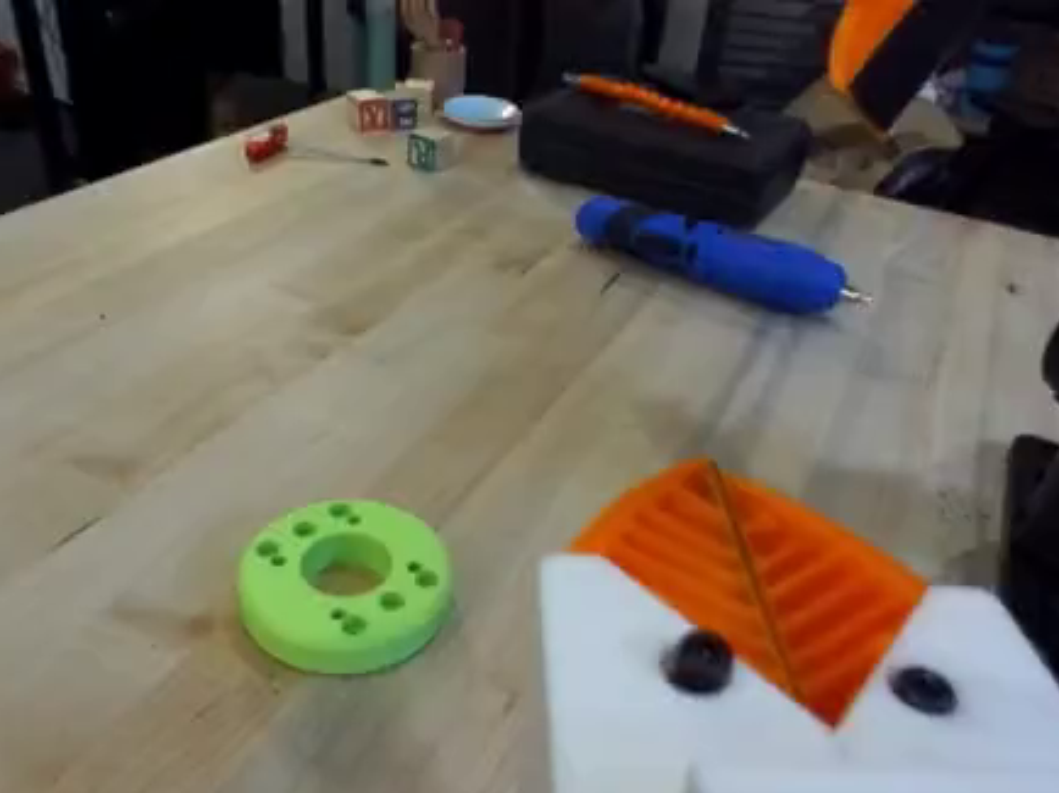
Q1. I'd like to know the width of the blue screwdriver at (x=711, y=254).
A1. About 4.6 cm across.

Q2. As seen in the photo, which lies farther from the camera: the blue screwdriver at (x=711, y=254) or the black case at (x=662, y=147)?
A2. The black case, I'd say.

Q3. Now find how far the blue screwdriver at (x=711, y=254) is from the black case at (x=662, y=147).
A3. My estimate is 15.4 cm.

